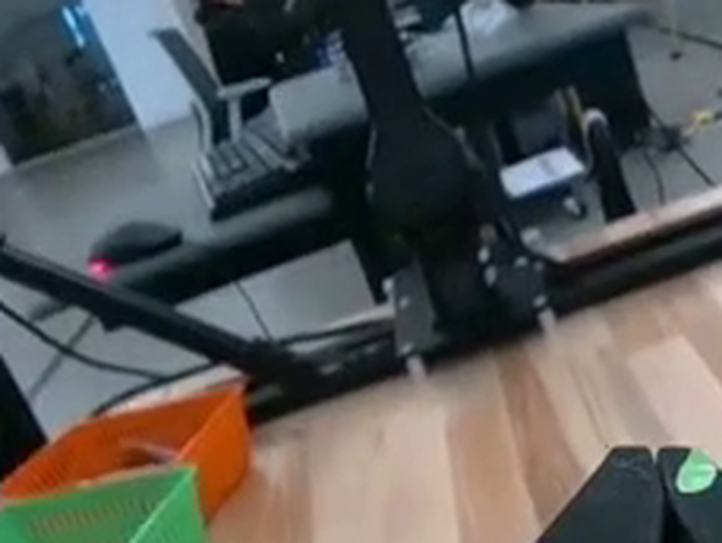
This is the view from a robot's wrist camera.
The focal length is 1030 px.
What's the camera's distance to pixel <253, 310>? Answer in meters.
1.24 meters.
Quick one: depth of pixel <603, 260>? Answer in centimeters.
83 centimeters.
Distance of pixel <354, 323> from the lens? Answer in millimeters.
945 millimeters.
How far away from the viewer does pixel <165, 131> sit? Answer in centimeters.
523 centimeters.
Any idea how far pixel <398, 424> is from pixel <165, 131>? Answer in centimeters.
466 centimeters.
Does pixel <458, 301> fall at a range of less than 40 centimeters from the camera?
No.
